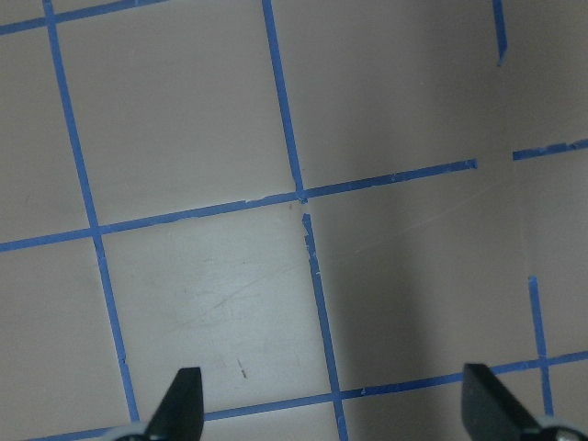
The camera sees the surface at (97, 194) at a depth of 48.1cm.
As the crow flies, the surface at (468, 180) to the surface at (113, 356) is 45.4cm.
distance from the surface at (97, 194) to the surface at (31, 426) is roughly 29.6cm
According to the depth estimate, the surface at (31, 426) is 51.0cm from the camera.
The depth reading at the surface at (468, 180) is 46.9cm.
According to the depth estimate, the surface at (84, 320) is 49.6cm from the camera.
